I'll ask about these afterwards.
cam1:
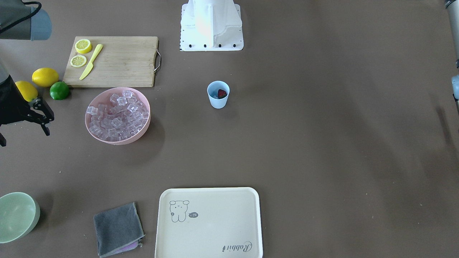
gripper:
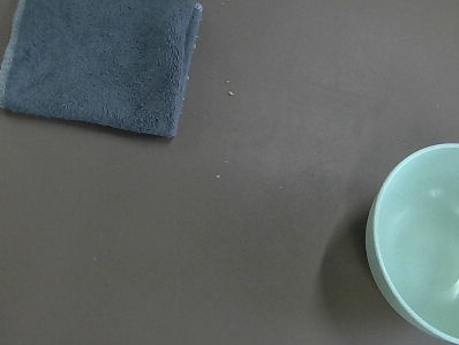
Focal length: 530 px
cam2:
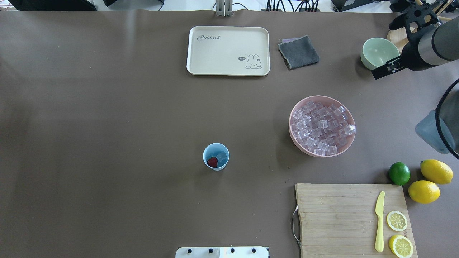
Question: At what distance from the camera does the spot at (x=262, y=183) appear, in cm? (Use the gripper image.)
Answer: 38.7 cm

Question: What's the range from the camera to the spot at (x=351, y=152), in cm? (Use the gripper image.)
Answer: 40.7 cm

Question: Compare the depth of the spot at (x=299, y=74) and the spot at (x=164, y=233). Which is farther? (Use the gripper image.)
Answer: The spot at (x=299, y=74)

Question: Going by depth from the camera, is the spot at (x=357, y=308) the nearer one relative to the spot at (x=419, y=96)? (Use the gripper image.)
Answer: Yes

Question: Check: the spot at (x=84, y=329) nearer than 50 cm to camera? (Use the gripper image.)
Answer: Yes

